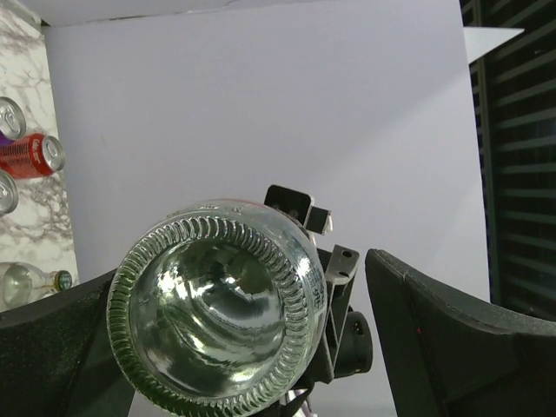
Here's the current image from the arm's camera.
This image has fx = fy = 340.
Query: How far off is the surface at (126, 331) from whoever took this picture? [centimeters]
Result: 9.7
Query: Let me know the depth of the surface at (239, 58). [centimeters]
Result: 77.8
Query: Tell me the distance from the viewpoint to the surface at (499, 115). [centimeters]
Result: 242.2
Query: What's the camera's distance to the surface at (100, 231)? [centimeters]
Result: 77.5
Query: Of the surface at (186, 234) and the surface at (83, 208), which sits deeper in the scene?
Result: surface at (83, 208)
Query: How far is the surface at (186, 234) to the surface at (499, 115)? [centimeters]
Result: 291.1
